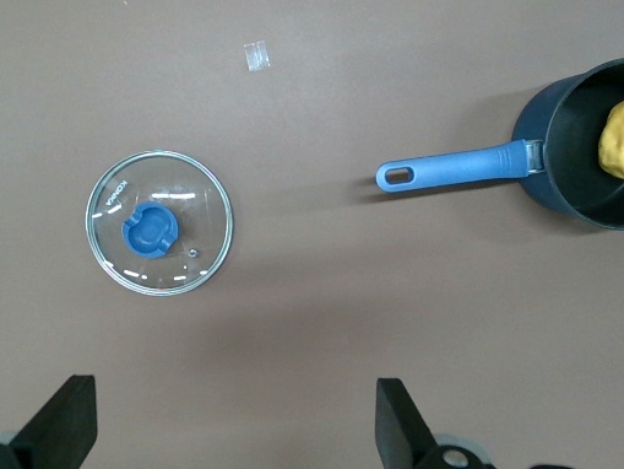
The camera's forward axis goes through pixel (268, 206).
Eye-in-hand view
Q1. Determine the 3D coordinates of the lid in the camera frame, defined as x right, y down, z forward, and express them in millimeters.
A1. (-116, 19, 515)

